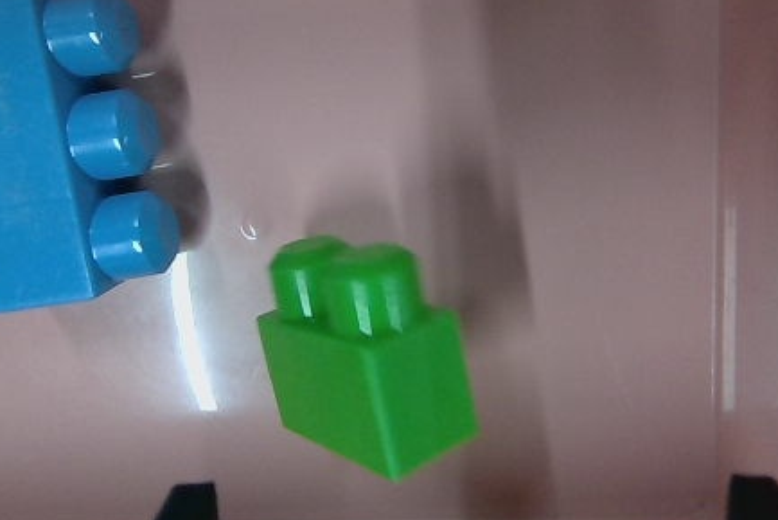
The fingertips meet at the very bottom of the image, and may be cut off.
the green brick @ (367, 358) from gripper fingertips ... 2.3 inches
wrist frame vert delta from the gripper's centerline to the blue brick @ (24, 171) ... 2.3 inches up
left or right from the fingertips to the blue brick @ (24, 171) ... left
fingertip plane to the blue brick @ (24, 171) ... 3.6 inches
